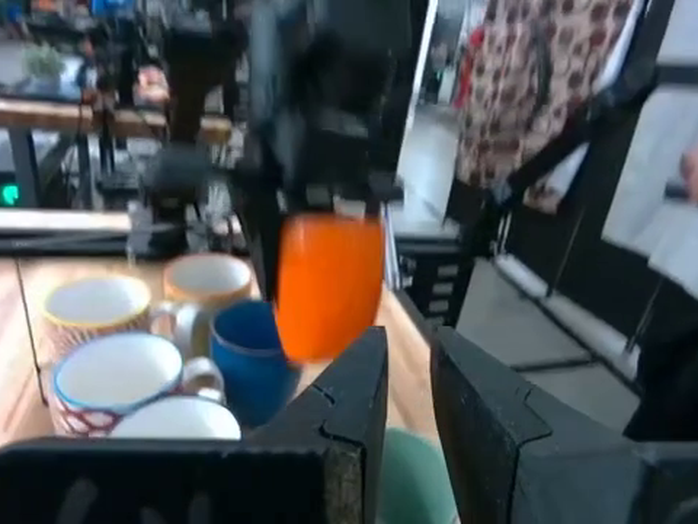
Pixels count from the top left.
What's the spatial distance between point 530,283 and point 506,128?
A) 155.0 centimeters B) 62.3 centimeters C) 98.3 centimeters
C
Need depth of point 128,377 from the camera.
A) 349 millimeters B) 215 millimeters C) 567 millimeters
A
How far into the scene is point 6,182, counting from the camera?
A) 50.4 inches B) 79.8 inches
B
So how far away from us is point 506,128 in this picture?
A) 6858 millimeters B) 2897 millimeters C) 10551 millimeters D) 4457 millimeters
B
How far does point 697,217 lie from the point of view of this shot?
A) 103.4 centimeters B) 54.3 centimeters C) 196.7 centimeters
C
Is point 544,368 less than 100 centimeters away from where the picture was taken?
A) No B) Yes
A
